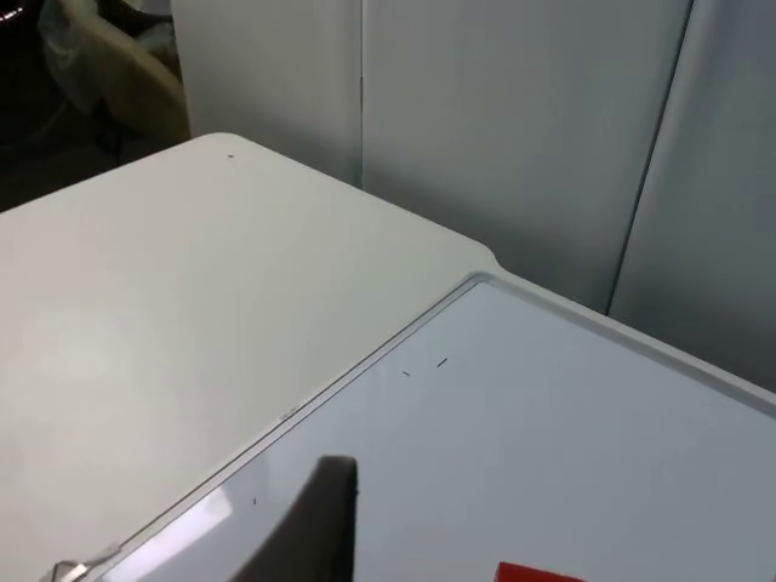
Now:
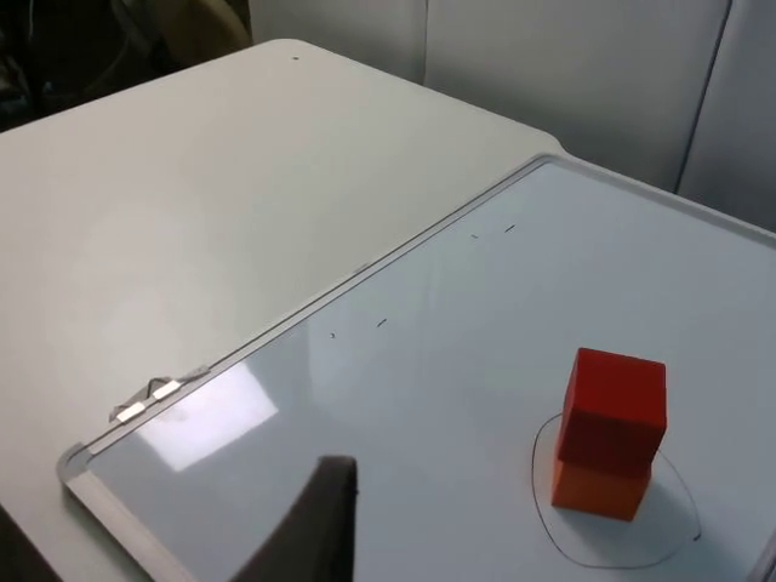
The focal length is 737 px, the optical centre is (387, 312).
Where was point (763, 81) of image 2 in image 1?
[689, 211]
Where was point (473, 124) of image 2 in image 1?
[408, 234]
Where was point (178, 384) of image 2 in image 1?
[85, 568]
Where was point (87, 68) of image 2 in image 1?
[28, 119]
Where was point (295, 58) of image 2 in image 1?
[230, 156]
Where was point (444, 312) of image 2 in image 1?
[372, 467]
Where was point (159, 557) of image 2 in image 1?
out of view
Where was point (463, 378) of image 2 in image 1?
[390, 552]
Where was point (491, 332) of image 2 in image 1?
[420, 492]
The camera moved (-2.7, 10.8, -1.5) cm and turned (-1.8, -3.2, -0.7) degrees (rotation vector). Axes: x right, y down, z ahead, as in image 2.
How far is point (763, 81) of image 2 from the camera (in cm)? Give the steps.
In image 1: (689, 211)
Lens distortion: small
With the camera's turn undone = (689, 211) rotated by (1.8, 3.2, 0.7) degrees = (741, 189)
Parallax in y = 189 - 81 = 108 px
Pixels from centre = 189 - 312 = -123 px
Depth = (focal length * move down - pixels from centre * move ahead) / parallax = (737 * 10.8 - (-123) * (-1.5)) / 108 = (7959.6 - 184.5) / 108 = 7775.1 / 108 = 72.0 cm
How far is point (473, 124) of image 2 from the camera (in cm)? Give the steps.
In image 1: (408, 234)
Lens distortion: small
With the camera's turn undone = (408, 234) rotated by (1.8, 3.2, 0.7) degrees = (451, 211)
Parallax in y = 211 - 124 = 87 px
Pixels from centre = 211 - 312 = -101 px
Depth = (focal length * move down - pixels from centre * move ahead) / parallax = (737 * 10.8 - (-101) * (-1.5)) / 87 = (7959.6 - 151.5) / 87 = 7808.1 / 87 = 89.7 cm
